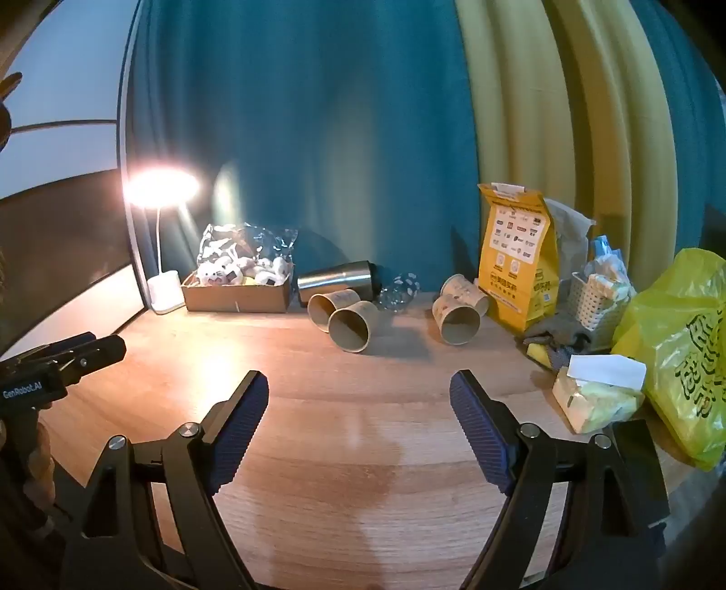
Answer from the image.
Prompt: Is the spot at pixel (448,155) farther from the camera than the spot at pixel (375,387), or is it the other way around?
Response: The spot at pixel (448,155).

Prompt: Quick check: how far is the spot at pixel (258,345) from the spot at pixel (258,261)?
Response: 21.7 cm.

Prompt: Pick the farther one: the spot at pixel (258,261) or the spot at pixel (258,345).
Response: The spot at pixel (258,261).

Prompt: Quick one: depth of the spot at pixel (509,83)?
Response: 40.4 cm.

